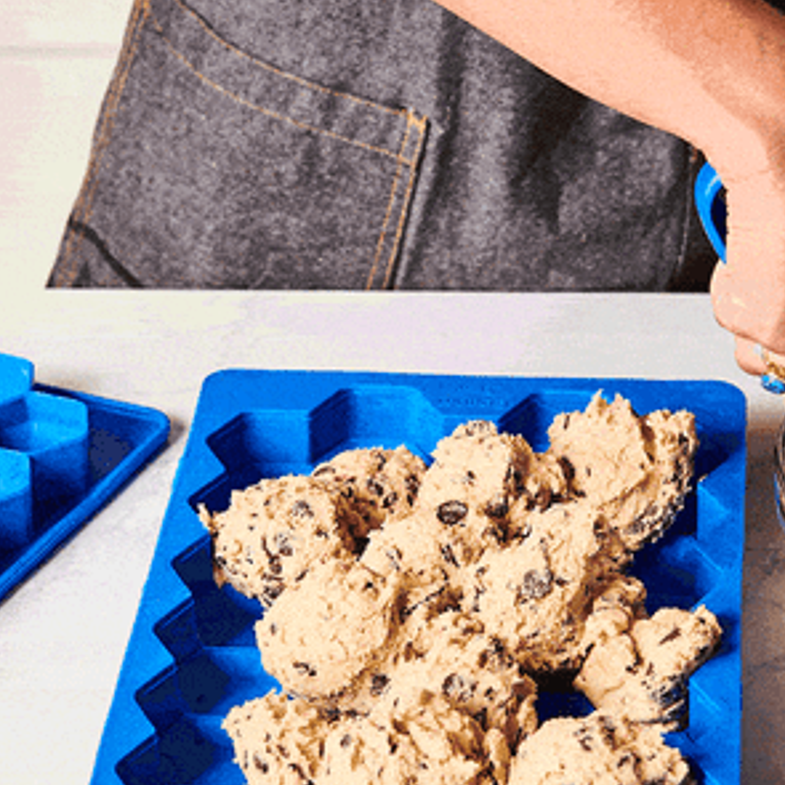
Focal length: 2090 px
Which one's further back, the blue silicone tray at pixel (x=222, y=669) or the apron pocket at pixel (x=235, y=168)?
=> apron pocket
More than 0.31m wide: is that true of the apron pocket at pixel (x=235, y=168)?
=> No.
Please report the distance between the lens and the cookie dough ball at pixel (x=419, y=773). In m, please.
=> 0.633
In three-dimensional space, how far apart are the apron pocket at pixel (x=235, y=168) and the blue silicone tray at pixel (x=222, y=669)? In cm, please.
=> 29.6
